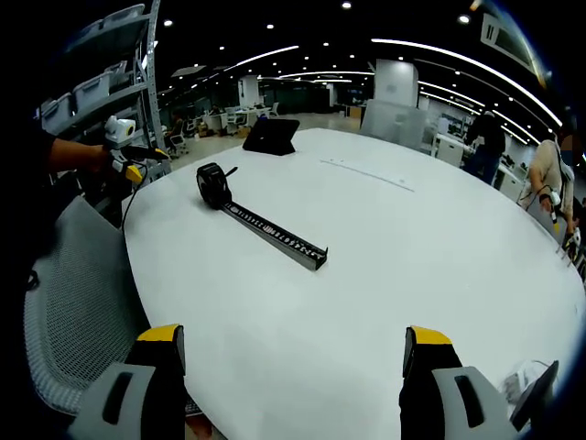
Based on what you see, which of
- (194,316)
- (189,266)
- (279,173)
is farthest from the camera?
(279,173)

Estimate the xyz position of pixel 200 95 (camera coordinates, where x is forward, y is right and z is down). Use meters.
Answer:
(4.518, -2.993, -4.295)

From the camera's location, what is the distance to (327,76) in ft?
16.252

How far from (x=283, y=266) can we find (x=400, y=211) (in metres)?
0.262

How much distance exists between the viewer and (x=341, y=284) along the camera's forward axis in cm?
23.3

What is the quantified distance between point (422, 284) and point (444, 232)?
0.160 metres

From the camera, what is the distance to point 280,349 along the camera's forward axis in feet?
0.565

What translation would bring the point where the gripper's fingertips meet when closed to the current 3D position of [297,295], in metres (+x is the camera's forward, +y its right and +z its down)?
(0.098, -0.002, 0.015)

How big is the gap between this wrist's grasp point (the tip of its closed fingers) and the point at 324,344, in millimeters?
79

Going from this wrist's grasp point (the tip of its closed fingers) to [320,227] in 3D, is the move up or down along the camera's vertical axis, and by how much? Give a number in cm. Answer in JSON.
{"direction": "up", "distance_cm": 6.7}

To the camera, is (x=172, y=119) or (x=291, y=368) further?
(x=172, y=119)

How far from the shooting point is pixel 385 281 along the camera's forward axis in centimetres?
23.2

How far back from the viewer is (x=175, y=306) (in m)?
0.204

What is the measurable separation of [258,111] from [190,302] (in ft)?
15.708

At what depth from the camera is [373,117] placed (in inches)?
44.70

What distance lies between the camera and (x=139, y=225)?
344mm

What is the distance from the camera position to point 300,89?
17.477ft

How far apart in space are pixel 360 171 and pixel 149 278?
53.4 cm

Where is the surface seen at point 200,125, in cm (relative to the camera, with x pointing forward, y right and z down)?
(444.0, -267.2, -300.4)

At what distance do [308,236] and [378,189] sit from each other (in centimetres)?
23.7

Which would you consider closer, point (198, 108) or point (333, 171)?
point (333, 171)

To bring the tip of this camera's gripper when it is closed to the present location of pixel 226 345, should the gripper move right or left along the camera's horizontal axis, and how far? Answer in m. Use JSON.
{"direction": "left", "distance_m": 0.078}

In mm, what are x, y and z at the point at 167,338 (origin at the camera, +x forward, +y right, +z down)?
(78, -71, 60)

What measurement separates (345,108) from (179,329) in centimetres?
654.3

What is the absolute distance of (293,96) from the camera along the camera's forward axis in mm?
5386

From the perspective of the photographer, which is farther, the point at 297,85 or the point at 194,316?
the point at 297,85

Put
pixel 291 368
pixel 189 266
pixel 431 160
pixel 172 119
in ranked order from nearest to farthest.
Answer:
pixel 291 368 → pixel 189 266 → pixel 431 160 → pixel 172 119
